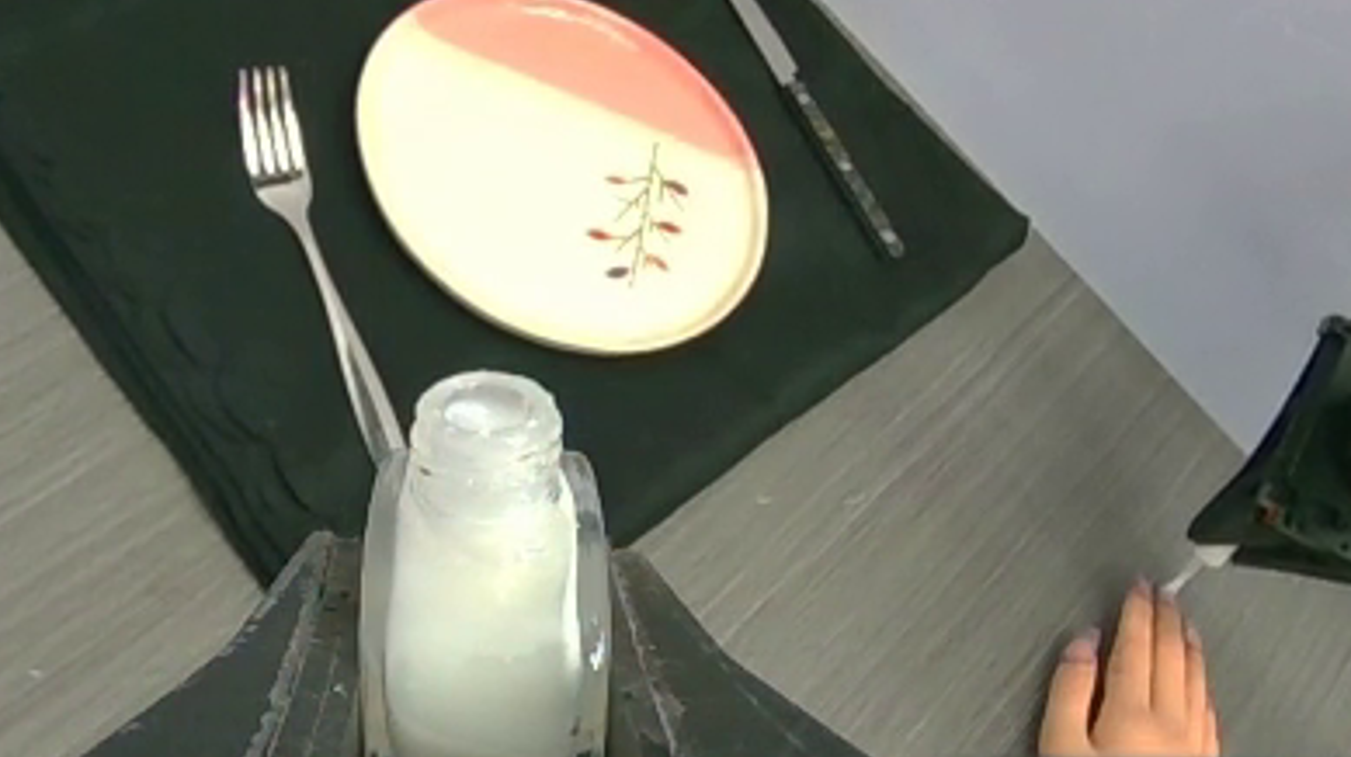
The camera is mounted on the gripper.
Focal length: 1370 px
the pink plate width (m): 0.206
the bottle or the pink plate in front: bottle
